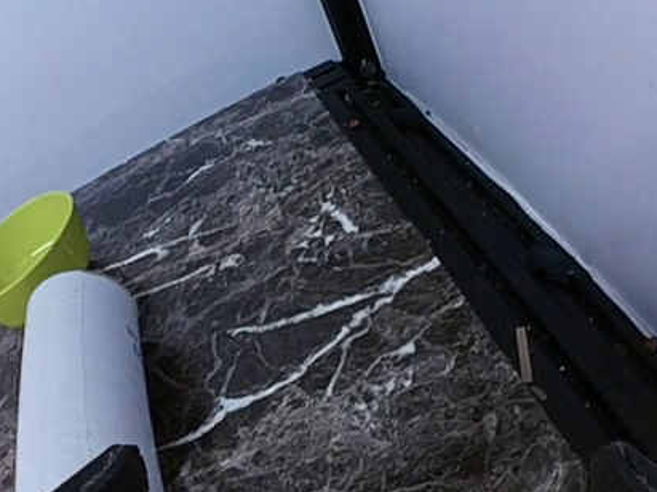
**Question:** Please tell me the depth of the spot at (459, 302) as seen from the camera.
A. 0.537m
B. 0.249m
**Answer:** B.

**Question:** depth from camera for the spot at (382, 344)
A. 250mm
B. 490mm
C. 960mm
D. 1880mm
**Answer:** A.

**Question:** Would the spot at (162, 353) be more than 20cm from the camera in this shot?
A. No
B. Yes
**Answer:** B.

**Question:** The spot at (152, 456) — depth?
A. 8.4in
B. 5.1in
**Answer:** A.

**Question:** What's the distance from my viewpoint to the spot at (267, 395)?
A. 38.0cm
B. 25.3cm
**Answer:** B.

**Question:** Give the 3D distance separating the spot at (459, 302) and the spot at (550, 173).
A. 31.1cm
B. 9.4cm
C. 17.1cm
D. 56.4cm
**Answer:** B.

